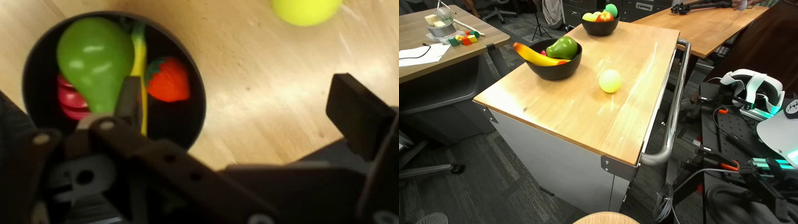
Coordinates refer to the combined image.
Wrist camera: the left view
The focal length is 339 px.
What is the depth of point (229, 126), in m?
0.40
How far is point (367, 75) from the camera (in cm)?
36.1
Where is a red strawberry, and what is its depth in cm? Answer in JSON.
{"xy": [169, 79], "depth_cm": 32.2}
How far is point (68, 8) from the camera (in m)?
0.34
